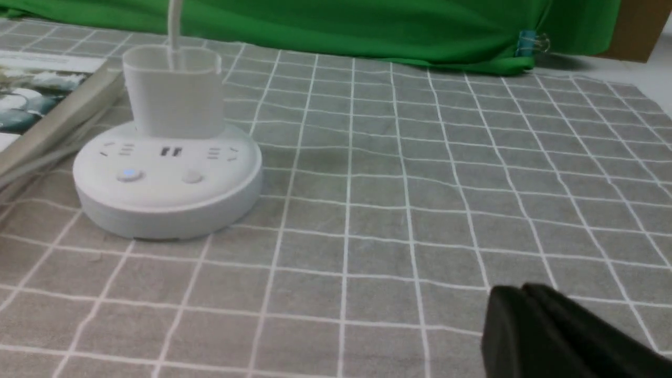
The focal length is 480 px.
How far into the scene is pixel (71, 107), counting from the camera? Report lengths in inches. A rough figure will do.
16in
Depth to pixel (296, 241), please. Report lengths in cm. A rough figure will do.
35cm
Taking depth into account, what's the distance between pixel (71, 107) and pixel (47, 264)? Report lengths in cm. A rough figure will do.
16cm
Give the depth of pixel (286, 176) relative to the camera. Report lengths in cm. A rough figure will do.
41cm
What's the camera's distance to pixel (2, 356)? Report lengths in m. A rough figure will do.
0.25m
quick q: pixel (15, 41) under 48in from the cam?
yep
